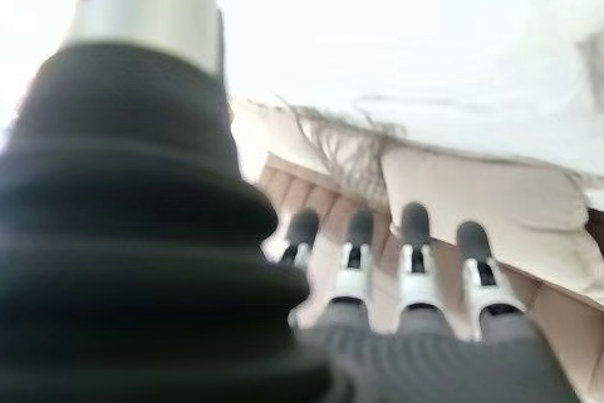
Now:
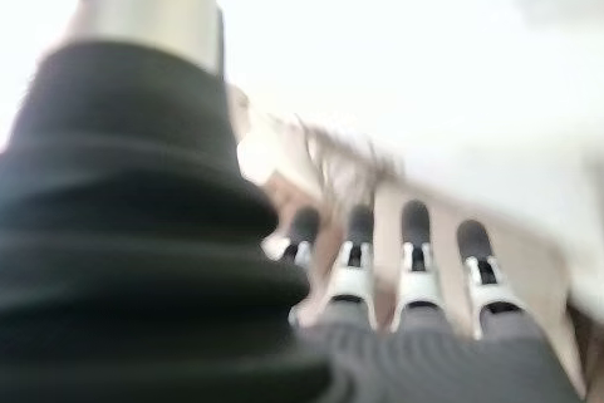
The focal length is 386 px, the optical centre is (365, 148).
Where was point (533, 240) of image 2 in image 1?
[548, 176]
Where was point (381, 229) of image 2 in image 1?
[394, 192]
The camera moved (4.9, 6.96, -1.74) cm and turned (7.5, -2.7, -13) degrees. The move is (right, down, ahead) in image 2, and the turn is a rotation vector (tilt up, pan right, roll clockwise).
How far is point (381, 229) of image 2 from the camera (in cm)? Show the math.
Match in image 1: (394, 192)
Lens distortion: small
With the camera's turn undone = (394, 192) rotated by (-7.5, 2.7, 13) degrees = (396, 252)
Disparity in y = 252 − 229 = 23 px
Pixels from centre = 252 − 148 = 104 px
Depth = (focal length × move down − pixels from centre × move ahead) / disparity = (386 × 6.96 − 104 × (-1.74)) / 23 = (2686.56 − (-180.96)) / 23 = 2867.52 / 23 = 124.7 cm
